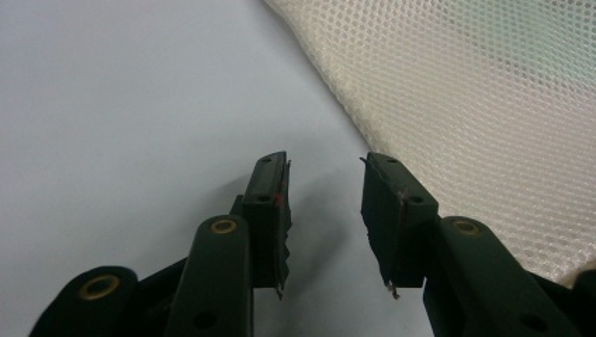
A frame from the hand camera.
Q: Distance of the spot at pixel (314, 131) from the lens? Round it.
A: Roughly 5in.
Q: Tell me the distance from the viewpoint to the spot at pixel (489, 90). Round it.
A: Roughly 6in.
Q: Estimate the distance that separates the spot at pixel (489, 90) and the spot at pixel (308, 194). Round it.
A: Roughly 4in.
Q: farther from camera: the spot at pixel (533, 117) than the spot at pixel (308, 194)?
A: Yes.
